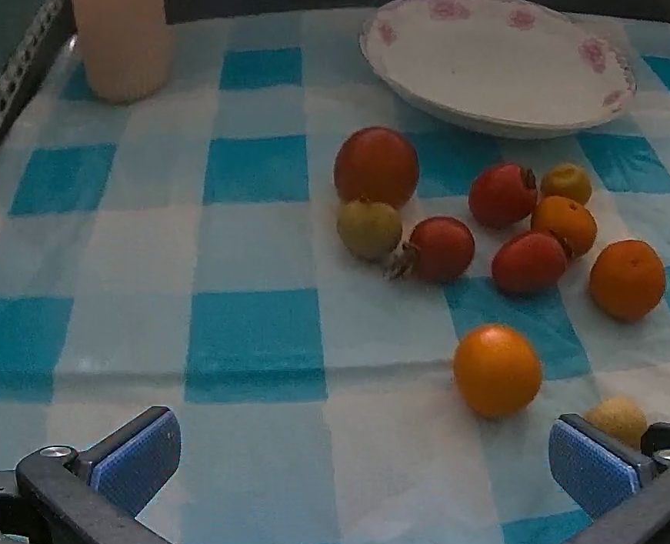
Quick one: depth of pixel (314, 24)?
It's about 41.5cm away.
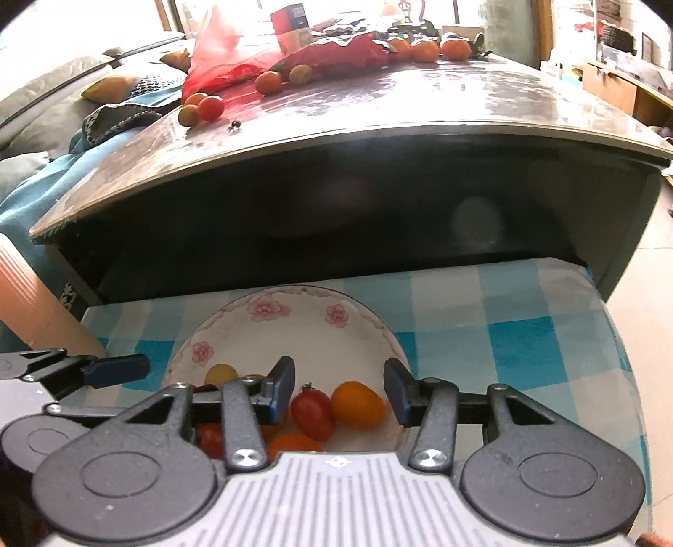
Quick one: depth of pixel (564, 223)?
It's about 19.8cm away.
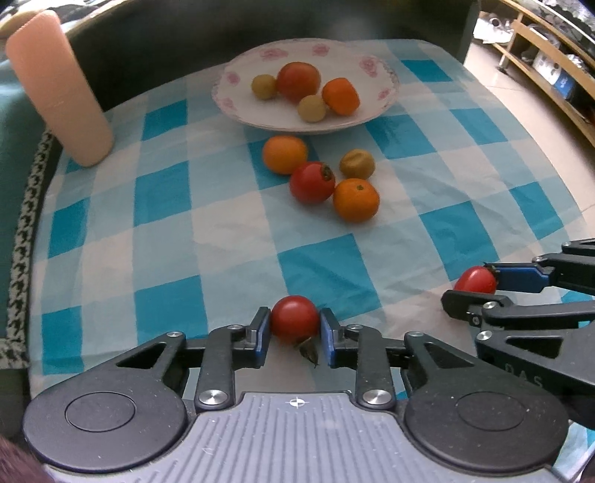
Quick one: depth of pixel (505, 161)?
It's about 21.4cm away.
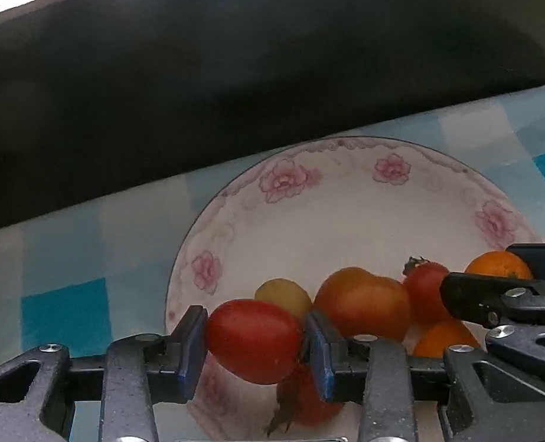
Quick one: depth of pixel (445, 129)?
It's about 26.7cm away.
